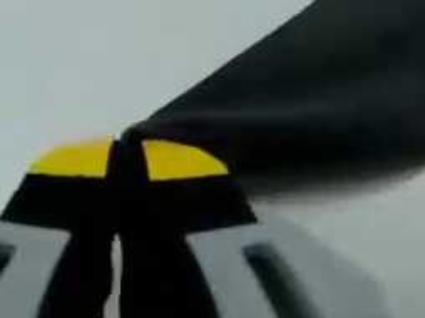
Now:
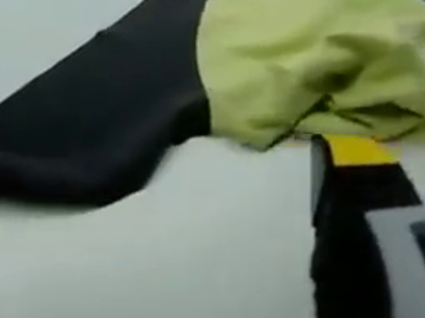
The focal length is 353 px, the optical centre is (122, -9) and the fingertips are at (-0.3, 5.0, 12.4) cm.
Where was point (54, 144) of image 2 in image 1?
[385, 86]
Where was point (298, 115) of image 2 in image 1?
out of view
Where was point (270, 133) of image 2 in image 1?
out of view
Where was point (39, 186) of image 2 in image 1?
[382, 143]
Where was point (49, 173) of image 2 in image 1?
[391, 124]
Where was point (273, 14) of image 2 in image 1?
out of view
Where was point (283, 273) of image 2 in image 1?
out of view
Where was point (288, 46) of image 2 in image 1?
out of view
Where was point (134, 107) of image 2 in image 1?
out of view
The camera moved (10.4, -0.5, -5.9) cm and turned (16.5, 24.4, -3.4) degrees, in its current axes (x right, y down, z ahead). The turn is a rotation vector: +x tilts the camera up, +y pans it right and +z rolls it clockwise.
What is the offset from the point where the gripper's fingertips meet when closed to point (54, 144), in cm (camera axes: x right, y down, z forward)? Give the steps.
Match in image 1: (385, 86)
Lens distortion: too large to triangulate
Depth ≈ 21.2 cm
Right of the camera ≈ -4.4 cm
Down from the camera ≈ 10.0 cm
From the fingertips = (right, down, depth) − fingertips = (-4.4, 10.0, 21.2) − (-0.3, 5.0, 12.4) = (-4.1, 5.0, 8.8) cm
If I closed now, would that point be between the fingertips? no
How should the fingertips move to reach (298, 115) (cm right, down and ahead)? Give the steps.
Match in image 1: out of view, so can't triangulate
Depth ≈ 21.5 cm
Right of the camera ≈ 12.4 cm
Down from the camera ≈ 8.7 cm
From the fingertips = (right, down, depth) − fingertips = (12.4, 8.7, 21.5) − (-0.3, 5.0, 12.4) = (12.7, 3.7, 9.1) cm
If I closed now, would that point be between the fingertips? no
